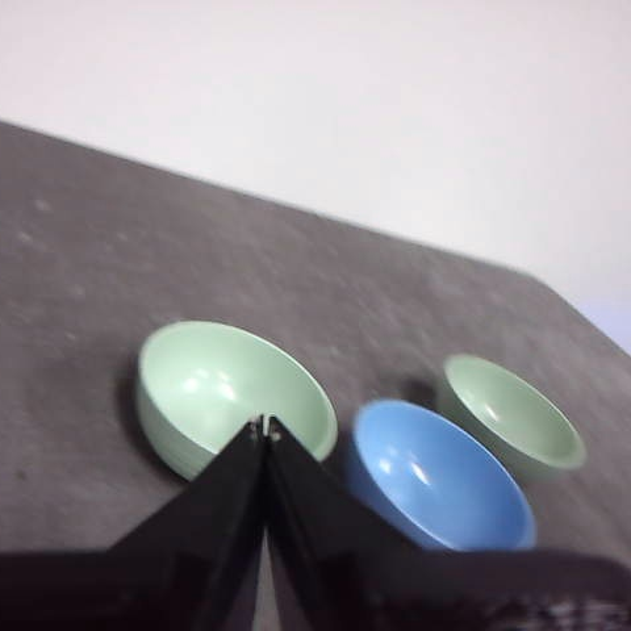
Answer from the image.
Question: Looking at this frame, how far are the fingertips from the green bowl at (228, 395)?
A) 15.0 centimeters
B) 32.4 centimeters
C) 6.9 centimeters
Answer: B

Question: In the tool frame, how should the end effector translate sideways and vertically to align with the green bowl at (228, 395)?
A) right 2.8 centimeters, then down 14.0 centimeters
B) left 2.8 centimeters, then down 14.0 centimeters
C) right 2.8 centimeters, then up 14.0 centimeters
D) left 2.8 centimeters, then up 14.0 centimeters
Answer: B

